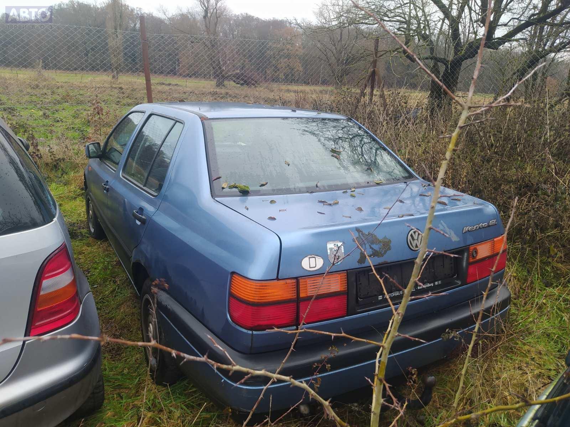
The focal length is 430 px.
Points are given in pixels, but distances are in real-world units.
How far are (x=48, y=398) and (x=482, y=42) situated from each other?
1.99 metres

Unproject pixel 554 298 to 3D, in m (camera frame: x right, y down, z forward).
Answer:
(2.08, 0.66, 3.32)

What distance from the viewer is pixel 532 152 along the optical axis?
3.93 metres

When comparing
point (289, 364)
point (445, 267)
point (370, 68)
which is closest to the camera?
point (289, 364)

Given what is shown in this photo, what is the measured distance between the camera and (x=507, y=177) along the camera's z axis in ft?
12.7

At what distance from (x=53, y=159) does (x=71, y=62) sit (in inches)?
109

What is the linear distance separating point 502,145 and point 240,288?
3.38 m

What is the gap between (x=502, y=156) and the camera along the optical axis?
13.4 feet

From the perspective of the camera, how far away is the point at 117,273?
394 centimetres

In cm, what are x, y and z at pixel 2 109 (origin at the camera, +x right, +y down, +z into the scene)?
(-642, -236, 975)

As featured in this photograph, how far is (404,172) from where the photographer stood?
2.93 metres

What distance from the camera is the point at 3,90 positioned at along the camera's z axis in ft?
31.6

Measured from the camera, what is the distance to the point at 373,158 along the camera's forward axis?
2918 millimetres

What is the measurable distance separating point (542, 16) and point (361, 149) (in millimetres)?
8211

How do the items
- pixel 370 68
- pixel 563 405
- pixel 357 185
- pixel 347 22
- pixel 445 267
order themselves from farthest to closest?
pixel 347 22, pixel 370 68, pixel 357 185, pixel 445 267, pixel 563 405

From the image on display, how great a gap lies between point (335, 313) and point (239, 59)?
298 inches

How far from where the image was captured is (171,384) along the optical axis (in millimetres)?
2449

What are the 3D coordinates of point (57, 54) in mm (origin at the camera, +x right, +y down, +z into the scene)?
(-4714, -3302, 8914)

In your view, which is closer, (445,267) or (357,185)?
(445,267)

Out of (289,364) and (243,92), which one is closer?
(289,364)

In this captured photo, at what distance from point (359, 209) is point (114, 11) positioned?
19851mm

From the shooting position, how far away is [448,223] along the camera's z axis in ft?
6.72

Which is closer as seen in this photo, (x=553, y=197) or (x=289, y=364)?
(x=289, y=364)
